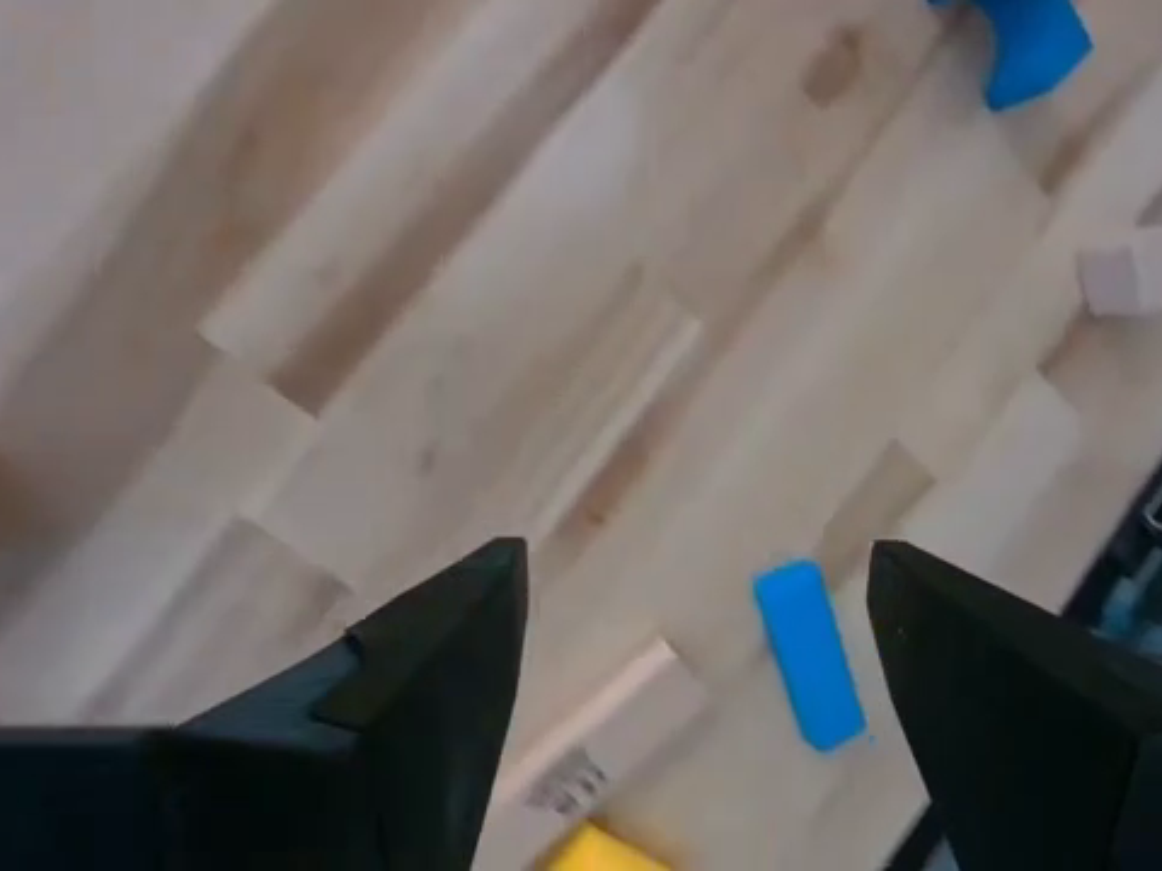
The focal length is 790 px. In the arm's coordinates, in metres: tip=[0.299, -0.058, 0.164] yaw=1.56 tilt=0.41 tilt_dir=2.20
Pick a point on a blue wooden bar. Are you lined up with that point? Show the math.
Blue wooden bar: at (804, 654)
Where the gripper would land: (508, 445)
Error right in the picture ≈ 0.115 m
Error up in the picture ≈ -0.088 m
Picture right, in the arm's axes = (cos(yaw), sin(yaw)) = (cos(1.56), sin(1.56)) = (0.011, 1.000)
Picture up, in the arm's axes = (-sin(yaw), cos(yaw)) = (-1.000, 0.011)
Move = error right × picture right + error up × picture up = 0.115 × (0.011, 1.000) + (-0.088) × (-1.000, 0.011) = (0.089, 0.114) m
New position = tip + move = (0.299, -0.058) + (0.089, 0.114) = (0.388, 0.056) m
Distance to move = √(0.089² + 0.114²) = 0.145 m
Lined up (within 0.02 m)? 0.145 ≥ 0.02, so no
